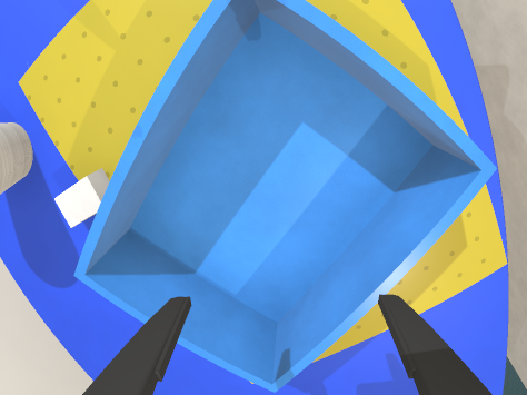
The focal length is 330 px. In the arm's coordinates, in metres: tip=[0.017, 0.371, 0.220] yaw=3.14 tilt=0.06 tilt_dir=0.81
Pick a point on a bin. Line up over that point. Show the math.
Bin: pixel (276, 185)
Going straight down, the gripper lands at: (290, 186)
Gap right in the picture ≈ -0.011 m
Gap up in the picture ≈ 0.001 m
Picture right, in the arm's axes = (cos(yaw), sin(yaw)) = (cos(3.14), sin(3.14)) = (-1.000, 0.002)
Picture up, in the arm's axes = (-sin(yaw), cos(yaw)) = (-0.002, -1.000)
Move = gap right × picture right + gap up × picture up = -0.011 × (-1.000, 0.002) + 0.001 × (-0.002, -1.000) = (0.011, -0.001) m
New position = tip + move = (0.017, 0.371) + (0.011, -0.001) = (0.028, 0.370) m
Distance to move = √(0.011² + (-0.001)²) = 0.011 m
Lined up before the move (within 0.02 m)? 0.011 < 0.02, so yes
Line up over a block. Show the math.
Block: pixel (82, 198)
Going straight down, the gripper lands at: (290, 186)
Gap right in the picture ≈ -0.161 m
Gap up in the picture ≈ 0.001 m
Picture right, in the arm's axes = (cos(yaw), sin(yaw)) = (cos(3.14), sin(3.14)) = (-1.000, 0.002)
Picture up, in the arm's axes = (-sin(yaw), cos(yaw)) = (-0.002, -1.000)
Move = gap right × picture right + gap up × picture up = -0.161 × (-1.000, 0.002) + 0.001 × (-0.002, -1.000) = (0.161, -0.001) m
New position = tip + move = (0.017, 0.371) + (0.161, -0.001) = (0.178, 0.370) m
Distance to move = √(0.161² + (-0.001)²) = 0.161 m
Lined up before the move (within 0.02 m)? 0.161 ≥ 0.02, so no
